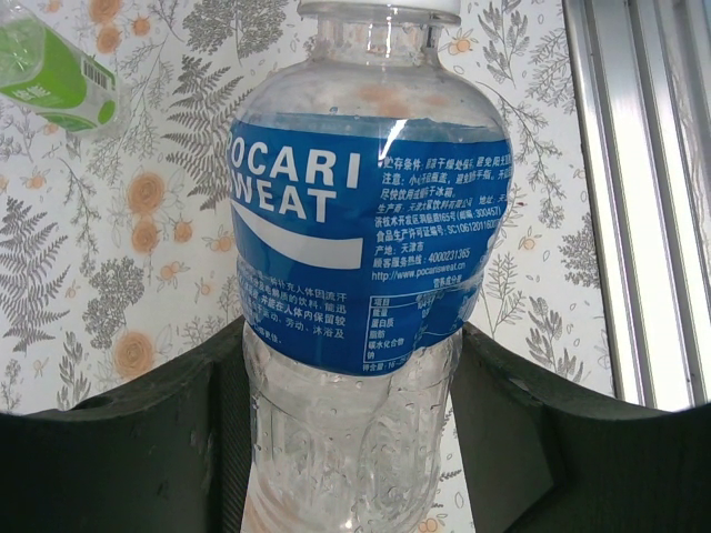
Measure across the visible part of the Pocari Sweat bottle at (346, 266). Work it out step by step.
Actual span ≈ 5.3 cm
Endpoints: (238, 266), (483, 266)
Apparent span = 483 − 238 = 245 px
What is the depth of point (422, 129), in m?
0.073
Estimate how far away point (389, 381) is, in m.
0.094
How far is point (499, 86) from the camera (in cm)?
33.9
